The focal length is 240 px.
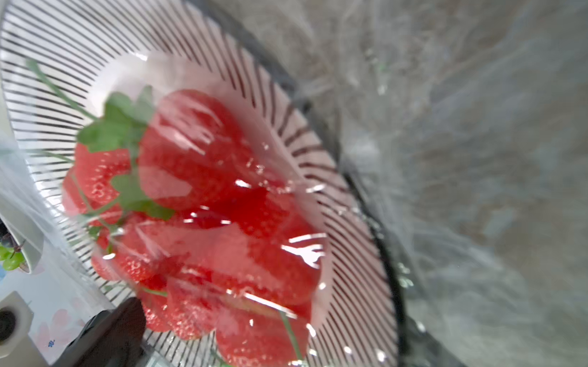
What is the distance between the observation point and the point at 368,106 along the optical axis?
79 mm

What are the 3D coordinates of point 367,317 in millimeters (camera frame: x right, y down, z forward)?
(25, 44, 92)

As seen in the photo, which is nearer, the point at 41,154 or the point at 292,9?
the point at 292,9

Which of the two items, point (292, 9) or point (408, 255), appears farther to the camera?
point (408, 255)

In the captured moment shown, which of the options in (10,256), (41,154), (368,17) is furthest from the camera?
(10,256)

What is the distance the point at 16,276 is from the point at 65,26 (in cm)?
67.6

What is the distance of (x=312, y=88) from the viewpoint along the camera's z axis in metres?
0.082

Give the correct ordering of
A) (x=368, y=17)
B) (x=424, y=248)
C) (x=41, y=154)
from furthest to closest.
(x=41, y=154) > (x=424, y=248) > (x=368, y=17)

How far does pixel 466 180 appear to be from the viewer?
0.080 meters

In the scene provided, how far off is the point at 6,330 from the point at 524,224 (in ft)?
0.946

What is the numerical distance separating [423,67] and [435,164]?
28mm

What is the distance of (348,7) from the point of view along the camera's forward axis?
2.74 inches

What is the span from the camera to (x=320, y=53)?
0.077 metres

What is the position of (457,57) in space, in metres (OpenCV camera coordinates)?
(0.042, -0.031, 0.067)

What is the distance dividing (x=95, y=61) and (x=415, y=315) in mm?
167

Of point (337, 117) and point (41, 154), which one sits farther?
point (41, 154)

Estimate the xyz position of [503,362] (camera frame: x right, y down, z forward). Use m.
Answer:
(0.077, 0.062, 0.104)

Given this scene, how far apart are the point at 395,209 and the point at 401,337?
0.038m

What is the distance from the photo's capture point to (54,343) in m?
0.467

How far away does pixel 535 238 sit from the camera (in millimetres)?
80

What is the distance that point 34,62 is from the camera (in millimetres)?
89

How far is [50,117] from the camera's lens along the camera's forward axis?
108 mm
